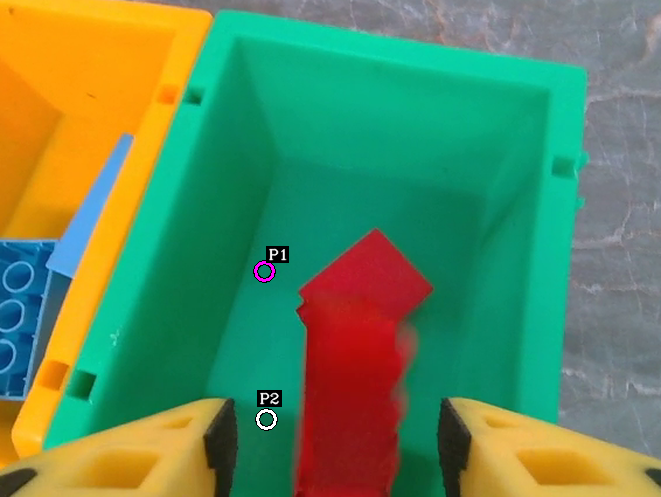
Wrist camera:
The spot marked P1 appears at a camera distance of 8 in.
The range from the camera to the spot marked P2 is 7 in.
